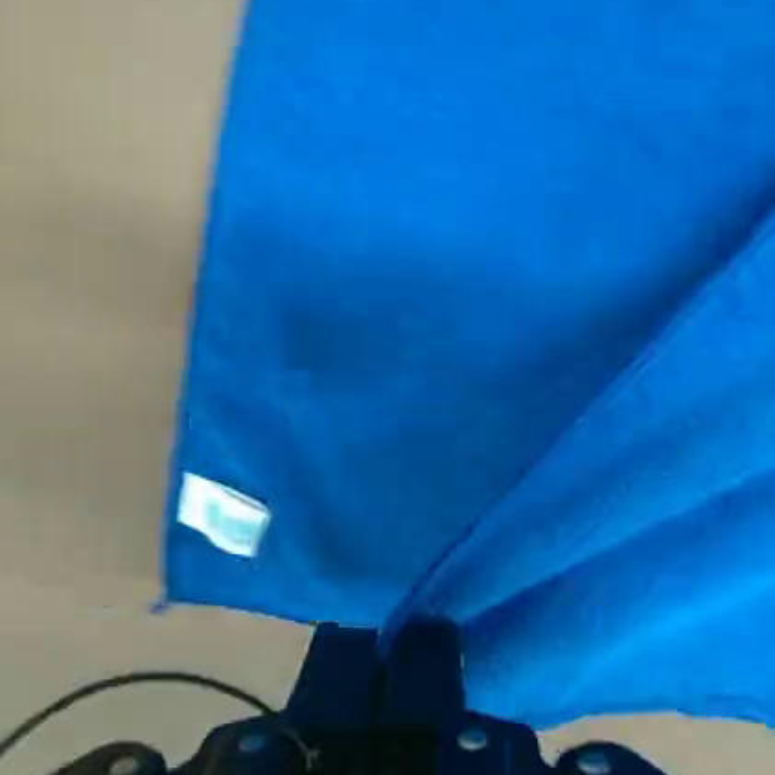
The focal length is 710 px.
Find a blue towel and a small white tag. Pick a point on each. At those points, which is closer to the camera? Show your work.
Blue towel: pixel (604, 332), depth ≈ 24.3 cm
Small white tag: pixel (232, 520), depth ≈ 27.5 cm
Depths: 24.3 < 27.5
Closer to the camera: blue towel
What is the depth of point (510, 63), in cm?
21.3
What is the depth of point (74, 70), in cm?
21.9
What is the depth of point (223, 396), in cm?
25.5
